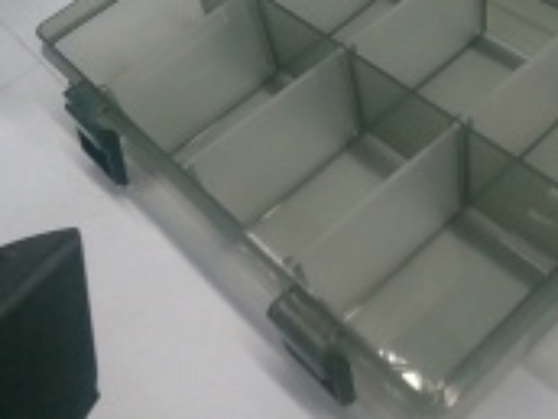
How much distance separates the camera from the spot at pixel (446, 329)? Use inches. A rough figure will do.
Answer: 8
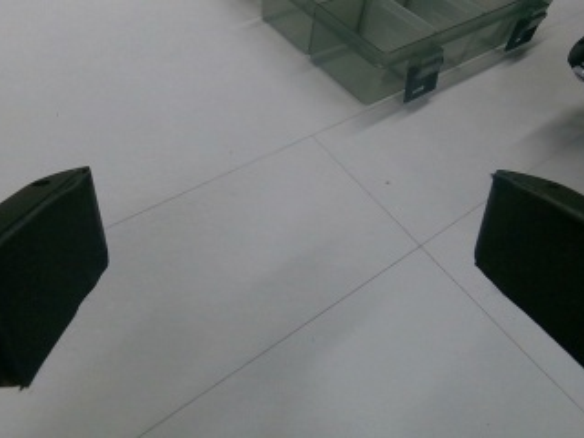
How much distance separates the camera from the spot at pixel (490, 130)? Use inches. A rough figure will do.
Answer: 11
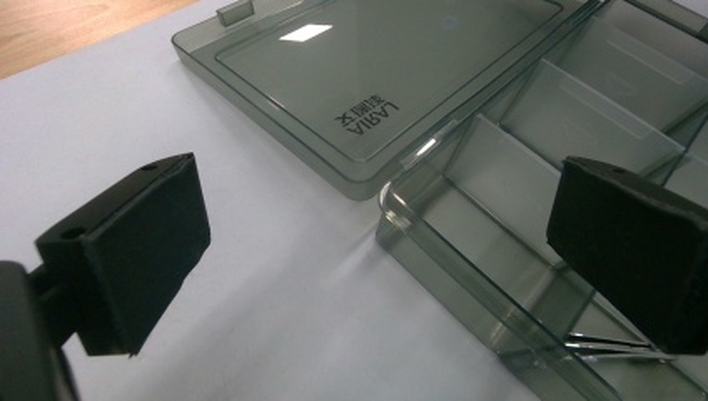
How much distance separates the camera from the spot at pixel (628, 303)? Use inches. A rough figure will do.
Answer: 3
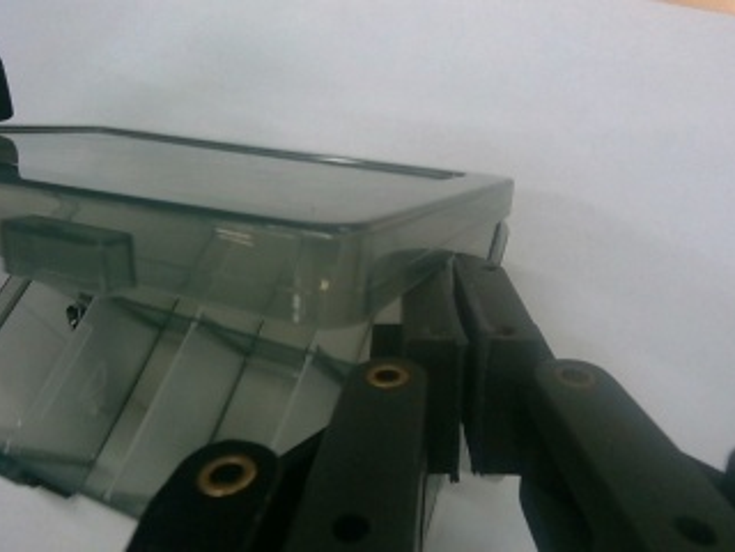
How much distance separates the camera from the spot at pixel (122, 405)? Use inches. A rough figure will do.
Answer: 9
